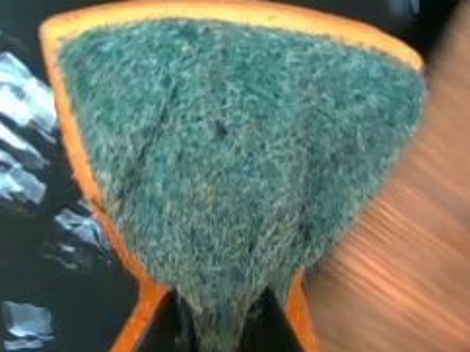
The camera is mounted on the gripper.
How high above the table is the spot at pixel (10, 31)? ~0.0 centimeters.
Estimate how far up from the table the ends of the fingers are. ~15.4 centimeters.
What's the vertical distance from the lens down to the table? ~25.1 centimeters.
